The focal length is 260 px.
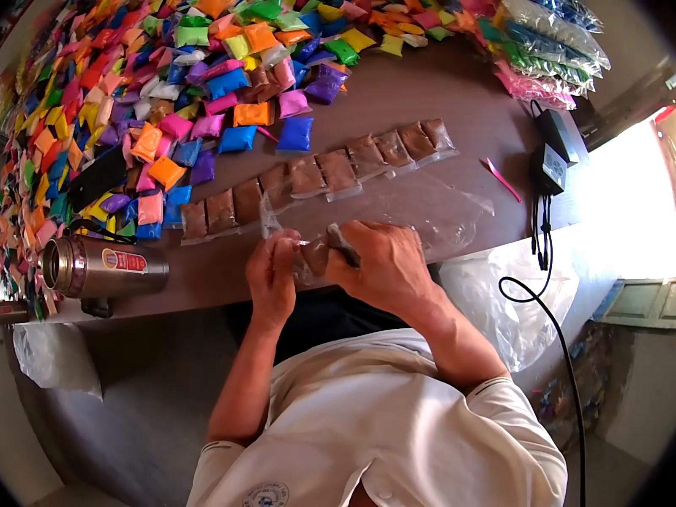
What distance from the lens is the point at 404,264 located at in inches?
9.70

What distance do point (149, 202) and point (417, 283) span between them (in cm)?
41.8

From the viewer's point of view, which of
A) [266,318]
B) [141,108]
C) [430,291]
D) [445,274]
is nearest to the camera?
[430,291]

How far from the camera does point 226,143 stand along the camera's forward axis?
1.205 ft

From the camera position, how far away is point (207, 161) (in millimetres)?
367

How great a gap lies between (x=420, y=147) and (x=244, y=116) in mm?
298

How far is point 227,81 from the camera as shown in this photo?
1.076ft

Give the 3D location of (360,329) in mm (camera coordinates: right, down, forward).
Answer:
(39, 130, 433)

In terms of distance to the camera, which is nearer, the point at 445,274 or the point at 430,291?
the point at 430,291

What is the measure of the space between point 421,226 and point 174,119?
1.486 ft

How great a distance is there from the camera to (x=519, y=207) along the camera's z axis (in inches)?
15.10

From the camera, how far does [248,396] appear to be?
1.024 feet

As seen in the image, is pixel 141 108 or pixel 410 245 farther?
pixel 141 108

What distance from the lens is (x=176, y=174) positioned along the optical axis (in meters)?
0.359

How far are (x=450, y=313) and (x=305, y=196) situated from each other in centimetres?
24.8

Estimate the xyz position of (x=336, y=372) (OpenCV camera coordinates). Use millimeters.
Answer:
(0, 170, 343)

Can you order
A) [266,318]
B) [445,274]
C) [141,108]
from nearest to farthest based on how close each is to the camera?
[266,318] → [141,108] → [445,274]

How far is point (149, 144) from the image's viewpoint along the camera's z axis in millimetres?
331

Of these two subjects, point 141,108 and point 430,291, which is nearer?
point 430,291

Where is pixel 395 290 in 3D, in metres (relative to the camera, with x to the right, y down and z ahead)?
(0.056, 0.036, 0.247)

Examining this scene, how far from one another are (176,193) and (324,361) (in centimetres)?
37.1

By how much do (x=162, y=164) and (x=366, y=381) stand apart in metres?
0.467

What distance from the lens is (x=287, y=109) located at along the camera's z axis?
374 mm
